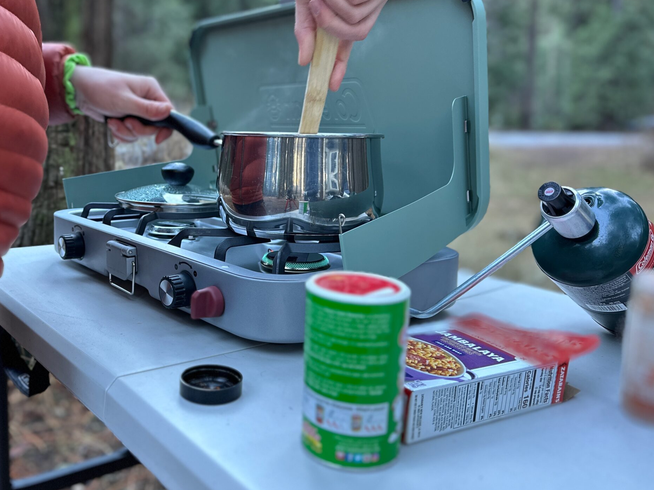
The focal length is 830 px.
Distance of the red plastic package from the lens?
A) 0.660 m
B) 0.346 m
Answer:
A
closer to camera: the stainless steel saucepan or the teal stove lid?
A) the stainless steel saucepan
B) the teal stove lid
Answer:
A
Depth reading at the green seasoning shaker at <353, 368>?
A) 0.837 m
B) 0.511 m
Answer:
B
